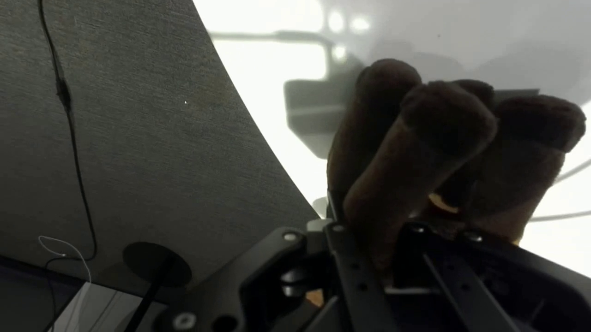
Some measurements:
camera to point (116,169) distance pls
Tell me briefly.
Estimated at 52.6 in.
Let me know the depth of point (45,210). Tell me briefly.
Close to 62.6 in.
What's nearer the camera in this picture, point (214,299) or point (111,93)? Answer in a sentence.
Point (214,299) is closer.
Tell me the distance from the viewpoint to point (486,168). Answer in a sentence.
The camera is 5.3 in from point (486,168).
What's the distance from my viewpoint to point (136,212)? Tell me briefly.
58.5 in or so.
Estimate the distance between the camera and point (346,270). Tell me briefly.
3.7 in from the camera.
Point (214,299) from point (136,212), distance? Tell me briefly.
61.4 in
